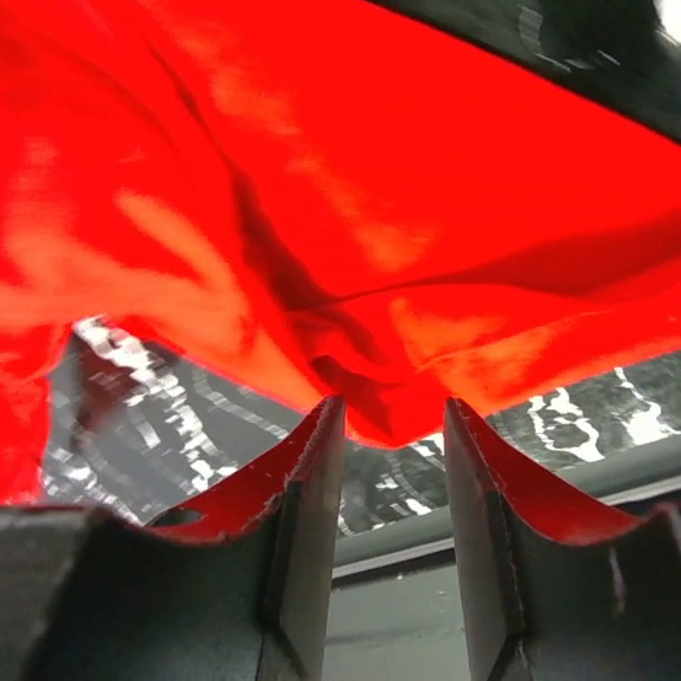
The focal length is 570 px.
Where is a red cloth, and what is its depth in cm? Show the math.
Position in the image: (301, 188)
Edge pixels: (393, 15), (393, 446)
Span in the image = 446 − 15 = 431 px
True span ≈ 16.5 cm
Distance = focal length × true span / span in the image = 570 × 16.5 / 431 = 21.8 cm
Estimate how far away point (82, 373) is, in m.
0.339
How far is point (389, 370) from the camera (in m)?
0.246
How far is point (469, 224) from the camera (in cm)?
20.7
